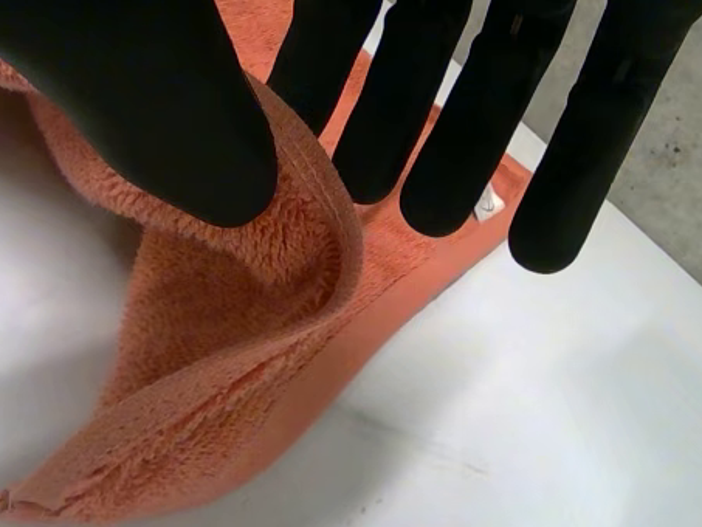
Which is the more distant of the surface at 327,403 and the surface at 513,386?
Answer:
the surface at 513,386
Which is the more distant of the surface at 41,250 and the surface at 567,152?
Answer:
the surface at 41,250
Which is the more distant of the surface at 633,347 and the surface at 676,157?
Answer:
the surface at 676,157
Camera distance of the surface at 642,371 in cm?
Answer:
35.1 cm
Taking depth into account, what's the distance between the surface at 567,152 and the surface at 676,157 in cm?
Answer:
53.6 cm
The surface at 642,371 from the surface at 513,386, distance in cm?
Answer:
13.1 cm
